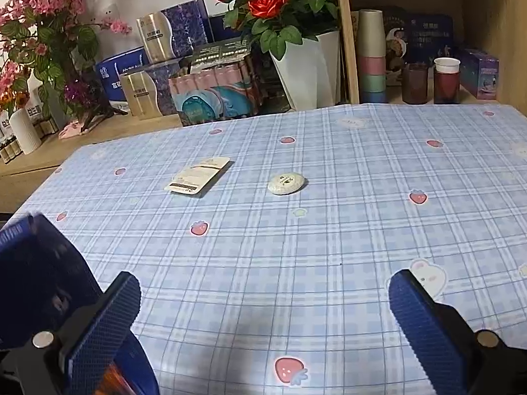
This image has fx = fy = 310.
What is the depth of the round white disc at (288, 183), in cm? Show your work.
Physical size ≈ 5.7 cm
Opposite edges: (267, 186), (306, 181)
Apparent size = √((306 − 267)² + (186 − 181)²) = 39 px
Distance from the camera = focal length × physical size / apparent size = 310 × 5.7 / 39 = 45.3 cm
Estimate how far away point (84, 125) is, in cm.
103.6
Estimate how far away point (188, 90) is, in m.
0.714
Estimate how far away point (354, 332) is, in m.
0.253
